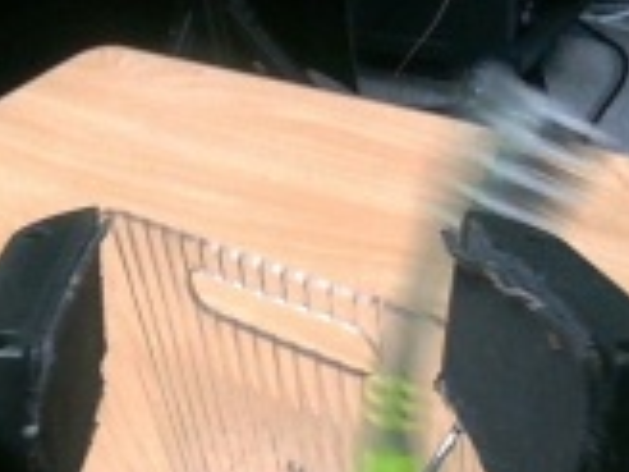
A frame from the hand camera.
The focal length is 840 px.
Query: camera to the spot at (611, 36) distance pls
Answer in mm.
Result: Depth: 1737 millimeters.
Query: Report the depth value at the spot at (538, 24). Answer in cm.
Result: I'd estimate 158.9 centimeters.
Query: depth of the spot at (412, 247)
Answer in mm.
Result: Roughly 371 millimeters from the viewpoint.
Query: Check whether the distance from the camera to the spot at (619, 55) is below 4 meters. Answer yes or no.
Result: yes
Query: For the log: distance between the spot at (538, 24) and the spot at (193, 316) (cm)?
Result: Looks like 149.8 centimeters.
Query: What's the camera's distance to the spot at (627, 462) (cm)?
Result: The spot at (627, 462) sits about 7.6 centimeters away.
